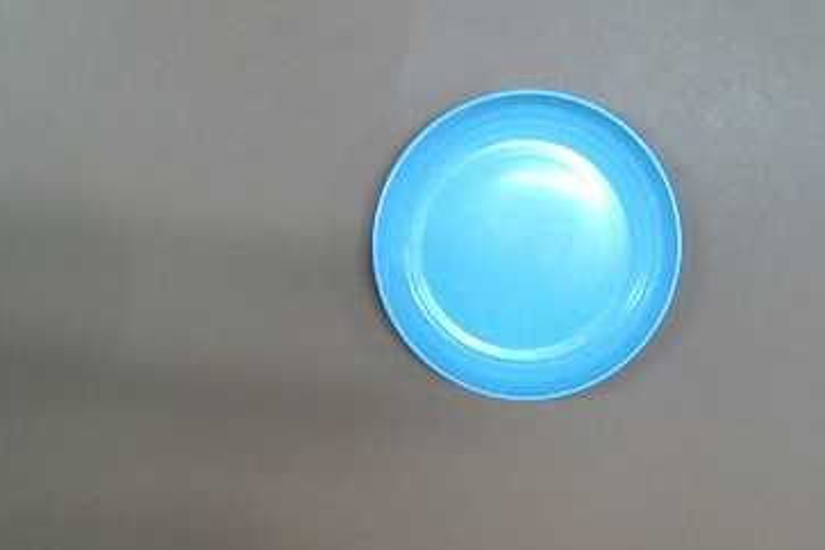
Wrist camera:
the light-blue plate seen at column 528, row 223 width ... 20 centimetres.
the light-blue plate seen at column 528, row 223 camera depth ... 57 centimetres.
